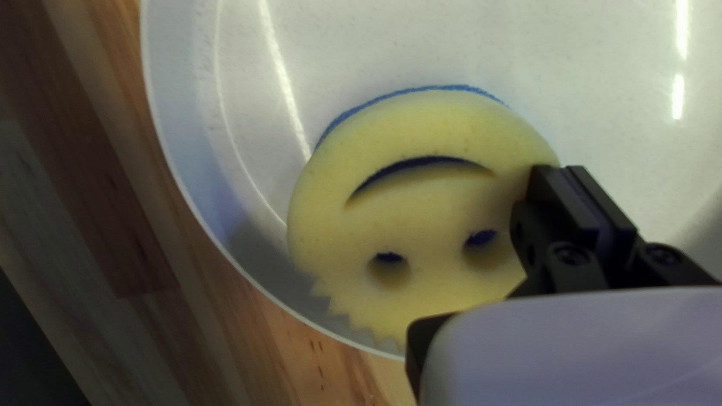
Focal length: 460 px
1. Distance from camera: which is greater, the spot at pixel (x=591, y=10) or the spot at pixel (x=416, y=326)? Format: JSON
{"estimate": "spot at pixel (x=591, y=10)"}
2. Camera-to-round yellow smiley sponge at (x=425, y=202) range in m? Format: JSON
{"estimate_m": 0.158}
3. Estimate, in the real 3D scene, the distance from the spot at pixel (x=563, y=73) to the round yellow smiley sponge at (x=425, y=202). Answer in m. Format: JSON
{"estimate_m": 0.076}
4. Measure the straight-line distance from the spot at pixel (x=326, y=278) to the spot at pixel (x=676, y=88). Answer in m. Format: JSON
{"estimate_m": 0.153}
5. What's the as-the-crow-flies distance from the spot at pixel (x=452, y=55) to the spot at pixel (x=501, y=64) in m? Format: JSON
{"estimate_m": 0.019}
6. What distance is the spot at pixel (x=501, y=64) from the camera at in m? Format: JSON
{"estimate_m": 0.175}
